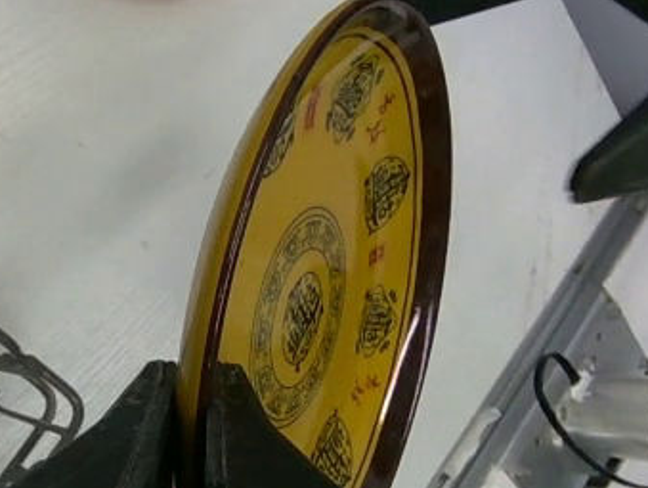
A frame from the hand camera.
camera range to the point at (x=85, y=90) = 398 mm
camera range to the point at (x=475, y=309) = 585 mm
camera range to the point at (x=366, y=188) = 209 mm
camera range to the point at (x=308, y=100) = 166 mm
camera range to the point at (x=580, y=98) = 701 mm
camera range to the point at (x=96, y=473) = 85 mm
